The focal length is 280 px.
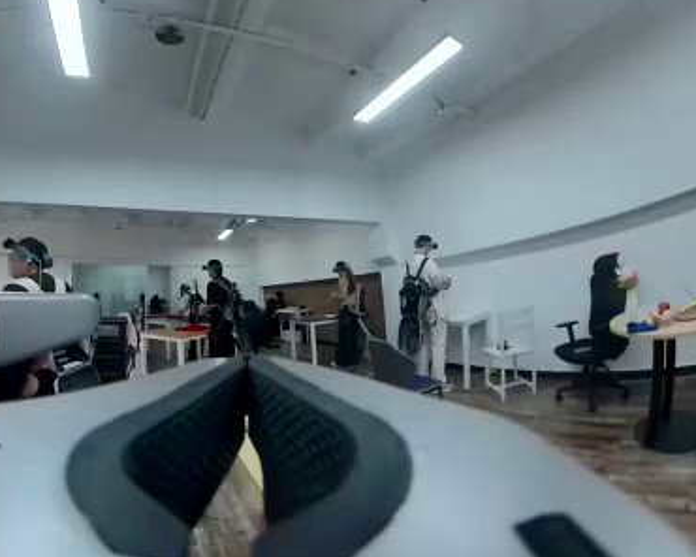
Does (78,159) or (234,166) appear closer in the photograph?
(78,159)

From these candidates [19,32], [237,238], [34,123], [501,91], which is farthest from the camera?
[237,238]

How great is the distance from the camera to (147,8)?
53.68 inches

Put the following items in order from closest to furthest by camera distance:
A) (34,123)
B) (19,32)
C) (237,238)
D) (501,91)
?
(19,32), (34,123), (501,91), (237,238)

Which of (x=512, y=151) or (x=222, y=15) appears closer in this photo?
(x=222, y=15)

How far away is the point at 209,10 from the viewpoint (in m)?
1.496

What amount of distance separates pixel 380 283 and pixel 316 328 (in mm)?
2563

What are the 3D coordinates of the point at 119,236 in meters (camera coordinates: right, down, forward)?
(-5.282, -0.800, 5.154)

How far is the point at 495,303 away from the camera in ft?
12.153

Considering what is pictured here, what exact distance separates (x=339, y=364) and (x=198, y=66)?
4.757 meters

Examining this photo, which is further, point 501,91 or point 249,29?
point 501,91

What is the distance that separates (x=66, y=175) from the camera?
192.6 cm

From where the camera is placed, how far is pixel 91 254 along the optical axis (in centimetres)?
471.5

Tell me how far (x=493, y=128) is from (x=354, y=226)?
10.051ft

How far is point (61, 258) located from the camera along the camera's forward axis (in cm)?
426.5

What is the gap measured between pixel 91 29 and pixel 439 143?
4.606m

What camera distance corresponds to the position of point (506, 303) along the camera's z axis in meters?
3.587

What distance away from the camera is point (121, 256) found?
519.5 cm

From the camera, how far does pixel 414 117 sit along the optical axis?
366.1 cm

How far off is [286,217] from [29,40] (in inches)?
151.93

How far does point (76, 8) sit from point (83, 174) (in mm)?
1998

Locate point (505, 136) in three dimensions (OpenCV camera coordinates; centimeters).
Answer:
(201.4, -159.0, 320.4)

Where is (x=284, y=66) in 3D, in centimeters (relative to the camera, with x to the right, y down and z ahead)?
(-56.9, -235.9, 257.6)
